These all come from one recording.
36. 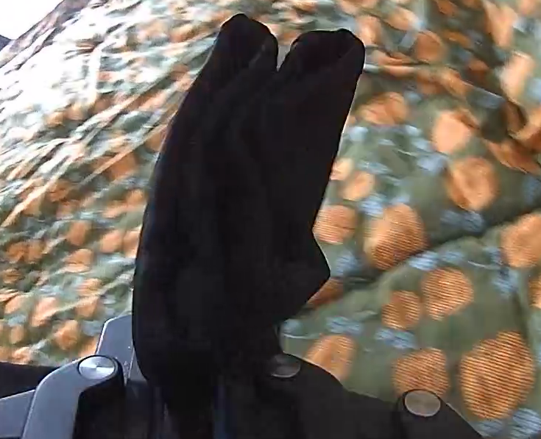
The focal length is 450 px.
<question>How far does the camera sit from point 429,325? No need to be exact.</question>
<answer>~11 inches</answer>
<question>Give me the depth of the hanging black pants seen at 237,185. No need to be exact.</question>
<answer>~3 inches</answer>
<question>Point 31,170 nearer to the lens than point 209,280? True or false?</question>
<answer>False</answer>
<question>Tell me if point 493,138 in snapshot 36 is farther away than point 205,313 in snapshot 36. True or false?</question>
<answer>True</answer>
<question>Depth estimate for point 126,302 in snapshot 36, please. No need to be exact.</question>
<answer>~18 inches</answer>
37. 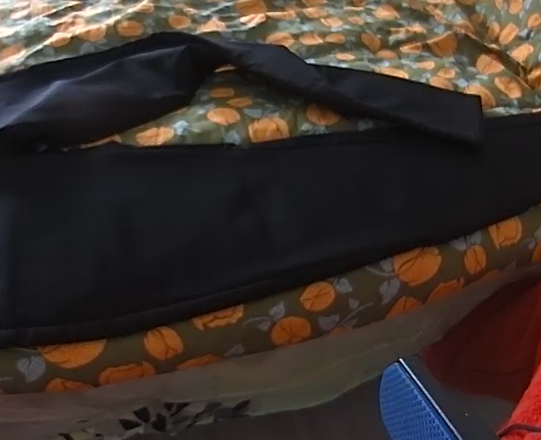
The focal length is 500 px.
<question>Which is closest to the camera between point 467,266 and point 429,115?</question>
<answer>Point 467,266</answer>
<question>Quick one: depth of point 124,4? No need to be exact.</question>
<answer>~32 inches</answer>
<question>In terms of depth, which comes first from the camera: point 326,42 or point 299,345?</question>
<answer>Point 299,345</answer>
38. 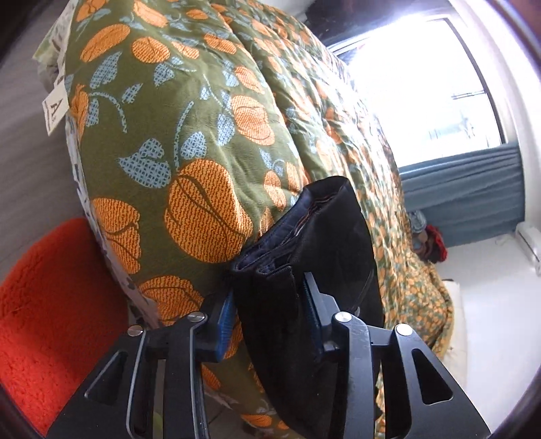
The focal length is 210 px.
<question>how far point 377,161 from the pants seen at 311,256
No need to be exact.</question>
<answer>~34 inches</answer>
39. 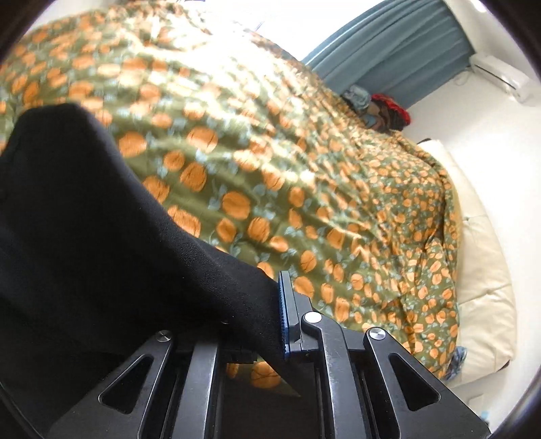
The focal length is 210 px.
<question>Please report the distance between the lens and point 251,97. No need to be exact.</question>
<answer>~19 inches</answer>
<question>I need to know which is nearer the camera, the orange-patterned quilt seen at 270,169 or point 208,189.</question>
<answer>Point 208,189</answer>
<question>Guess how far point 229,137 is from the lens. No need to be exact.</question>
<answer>~13 inches</answer>
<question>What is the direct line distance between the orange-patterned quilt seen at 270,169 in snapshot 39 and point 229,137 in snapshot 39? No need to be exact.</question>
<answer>~4 inches</answer>
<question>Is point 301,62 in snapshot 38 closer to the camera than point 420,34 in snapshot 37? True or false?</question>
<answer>True</answer>
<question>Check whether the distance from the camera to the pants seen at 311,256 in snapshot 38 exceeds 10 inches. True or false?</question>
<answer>False</answer>
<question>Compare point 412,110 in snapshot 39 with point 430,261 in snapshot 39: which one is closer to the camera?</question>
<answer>Point 430,261 in snapshot 39</answer>
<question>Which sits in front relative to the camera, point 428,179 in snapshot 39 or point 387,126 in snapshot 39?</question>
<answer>Point 428,179 in snapshot 39</answer>
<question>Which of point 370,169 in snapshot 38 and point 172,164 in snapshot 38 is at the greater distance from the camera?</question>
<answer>Point 370,169 in snapshot 38</answer>
